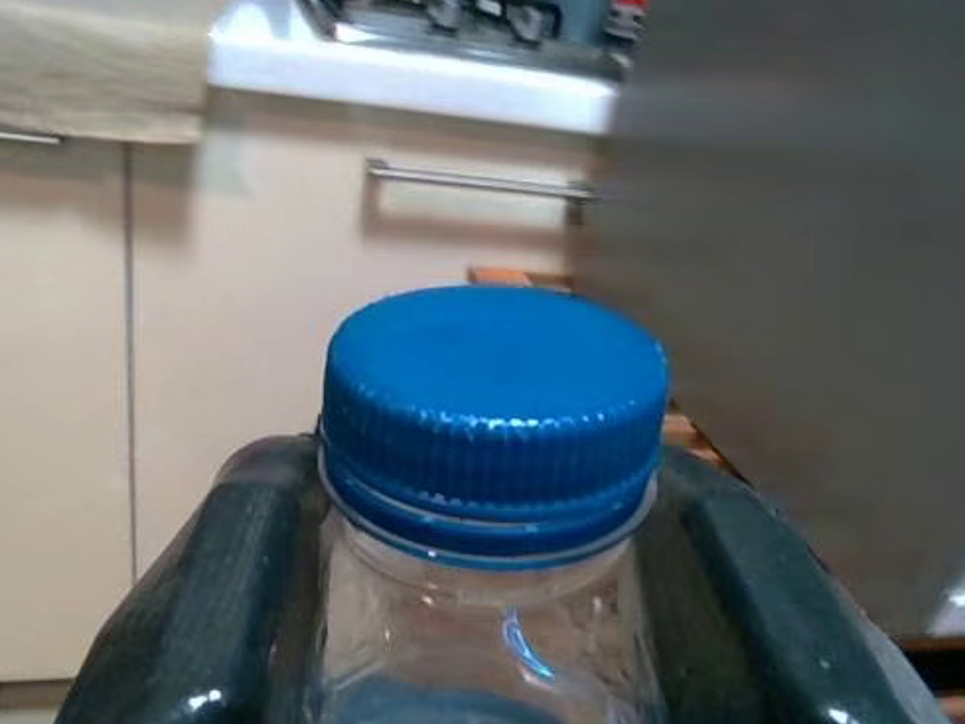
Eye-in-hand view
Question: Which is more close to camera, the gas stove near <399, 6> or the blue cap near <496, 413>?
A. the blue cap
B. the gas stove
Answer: A. the blue cap

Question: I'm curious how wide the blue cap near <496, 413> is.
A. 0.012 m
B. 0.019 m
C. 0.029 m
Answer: C. 0.029 m

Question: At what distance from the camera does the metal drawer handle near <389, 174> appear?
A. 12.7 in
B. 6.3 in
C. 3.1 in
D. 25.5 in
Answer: D. 25.5 in

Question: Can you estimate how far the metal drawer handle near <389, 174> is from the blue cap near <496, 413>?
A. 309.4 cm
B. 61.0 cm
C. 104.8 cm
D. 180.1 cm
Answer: B. 61.0 cm

